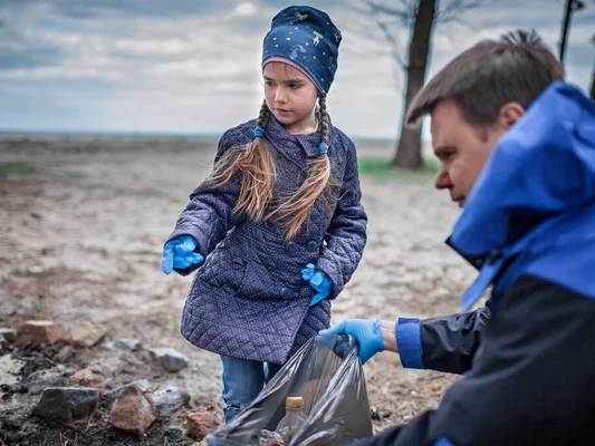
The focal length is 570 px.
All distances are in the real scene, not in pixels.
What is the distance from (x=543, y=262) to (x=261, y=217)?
1.19 meters

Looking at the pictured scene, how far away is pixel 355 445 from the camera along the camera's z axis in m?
1.26

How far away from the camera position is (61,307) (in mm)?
4024

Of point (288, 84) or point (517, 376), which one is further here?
point (288, 84)

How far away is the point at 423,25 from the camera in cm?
1254

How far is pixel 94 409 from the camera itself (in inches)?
101

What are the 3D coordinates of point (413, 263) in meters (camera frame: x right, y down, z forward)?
(1.13, 0.40, 5.54)

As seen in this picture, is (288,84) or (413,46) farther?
(413,46)

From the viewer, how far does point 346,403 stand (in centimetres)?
163

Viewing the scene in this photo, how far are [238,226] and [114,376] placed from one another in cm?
139

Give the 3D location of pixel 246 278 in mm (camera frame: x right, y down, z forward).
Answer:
(-186, 201, 2072)

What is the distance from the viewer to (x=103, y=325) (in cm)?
375

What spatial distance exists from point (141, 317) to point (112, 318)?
19 centimetres

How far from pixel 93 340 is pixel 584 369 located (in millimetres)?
2901

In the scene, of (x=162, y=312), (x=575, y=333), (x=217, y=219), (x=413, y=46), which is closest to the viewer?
(x=575, y=333)

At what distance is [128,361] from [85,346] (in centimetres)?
31

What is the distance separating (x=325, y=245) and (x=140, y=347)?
1671 millimetres

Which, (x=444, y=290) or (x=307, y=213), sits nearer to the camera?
(x=307, y=213)

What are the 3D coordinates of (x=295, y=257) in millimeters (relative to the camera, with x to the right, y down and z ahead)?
(-8, 127, 2124)

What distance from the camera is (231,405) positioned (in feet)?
7.07

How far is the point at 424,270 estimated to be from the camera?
5.31m

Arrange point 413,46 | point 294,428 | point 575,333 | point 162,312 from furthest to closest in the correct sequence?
point 413,46
point 162,312
point 294,428
point 575,333

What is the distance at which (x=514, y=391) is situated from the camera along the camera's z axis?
3.49 ft
